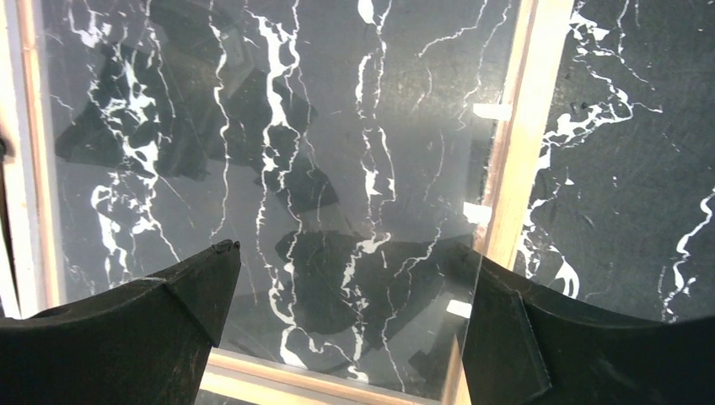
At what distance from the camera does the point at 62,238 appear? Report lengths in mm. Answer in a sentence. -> From the viewpoint of this photo, the point at 62,238 is 275 millimetres away.
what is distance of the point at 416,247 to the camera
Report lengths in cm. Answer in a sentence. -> The point at 416,247 has a depth from the camera of 22 centimetres.
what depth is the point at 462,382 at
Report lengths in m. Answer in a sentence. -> Along the camera's viewing axis, the point at 462,382 is 0.23 metres out.
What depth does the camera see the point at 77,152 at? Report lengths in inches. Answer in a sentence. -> Seen from the camera, the point at 77,152 lies at a depth of 10 inches.
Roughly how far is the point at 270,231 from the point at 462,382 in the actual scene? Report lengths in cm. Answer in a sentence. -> The distance separating the point at 270,231 and the point at 462,382 is roughly 16 centimetres.
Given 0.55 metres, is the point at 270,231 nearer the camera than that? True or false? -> true
